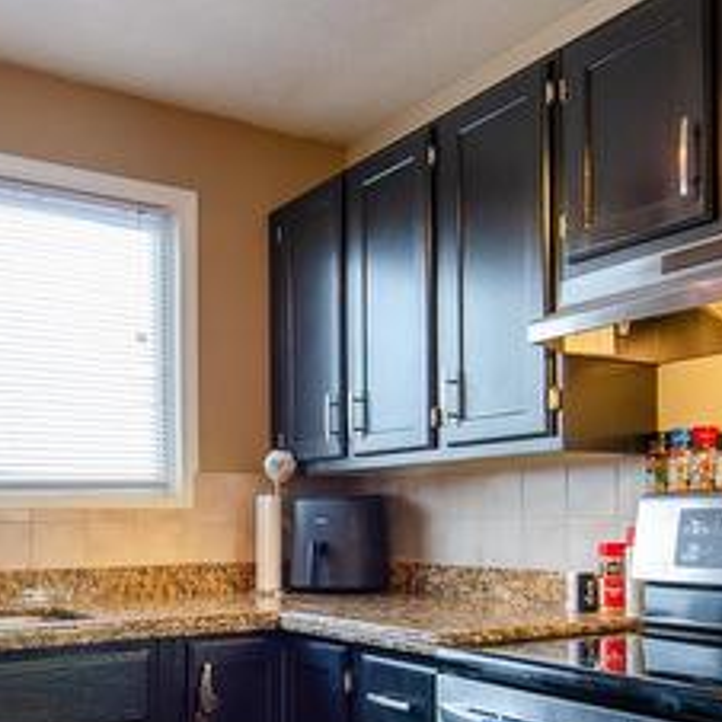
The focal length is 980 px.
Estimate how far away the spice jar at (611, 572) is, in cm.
221.4
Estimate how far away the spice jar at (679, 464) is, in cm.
206.6
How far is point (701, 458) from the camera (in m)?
2.025
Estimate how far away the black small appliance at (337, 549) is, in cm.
285.5
